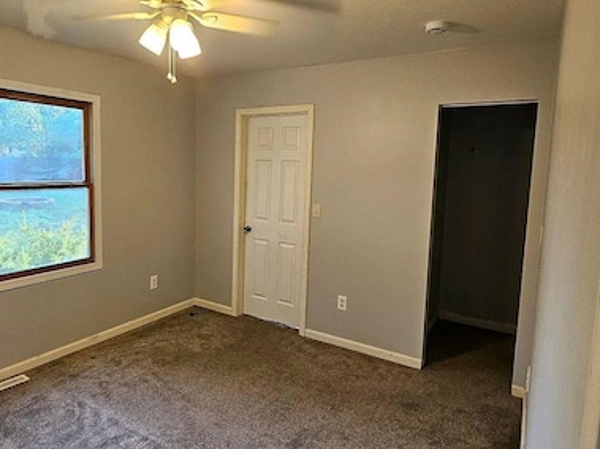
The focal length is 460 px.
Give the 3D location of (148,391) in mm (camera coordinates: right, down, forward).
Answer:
(-1016, 1104, 2974)

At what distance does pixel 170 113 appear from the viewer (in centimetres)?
415

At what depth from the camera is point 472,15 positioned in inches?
103

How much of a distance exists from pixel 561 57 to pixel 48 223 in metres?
3.32

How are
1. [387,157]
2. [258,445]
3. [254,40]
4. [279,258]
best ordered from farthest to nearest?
[279,258]
[387,157]
[254,40]
[258,445]

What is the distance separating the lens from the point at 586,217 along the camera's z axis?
0.85m

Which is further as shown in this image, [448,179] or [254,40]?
[448,179]

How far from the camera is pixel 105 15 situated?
8.37ft

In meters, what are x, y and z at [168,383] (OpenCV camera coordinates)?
(-0.91, 1.09, 3.10)

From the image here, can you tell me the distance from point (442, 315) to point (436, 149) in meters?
2.15

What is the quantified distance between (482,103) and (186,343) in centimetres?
288

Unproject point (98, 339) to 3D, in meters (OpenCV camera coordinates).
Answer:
(-1.67, 0.95, 3.66)

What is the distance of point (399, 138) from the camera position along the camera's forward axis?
3.59 m

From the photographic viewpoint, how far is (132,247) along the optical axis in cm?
392

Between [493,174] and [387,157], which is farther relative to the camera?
[493,174]

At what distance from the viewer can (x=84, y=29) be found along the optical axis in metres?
2.79

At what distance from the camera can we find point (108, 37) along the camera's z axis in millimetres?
2979

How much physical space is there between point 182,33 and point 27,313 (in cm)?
231

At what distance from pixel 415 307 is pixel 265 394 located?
1.34 meters

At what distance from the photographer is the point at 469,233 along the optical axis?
481 centimetres

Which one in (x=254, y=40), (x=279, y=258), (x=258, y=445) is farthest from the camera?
(x=279, y=258)

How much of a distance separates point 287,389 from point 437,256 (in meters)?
2.33

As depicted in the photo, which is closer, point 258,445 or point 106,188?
point 258,445
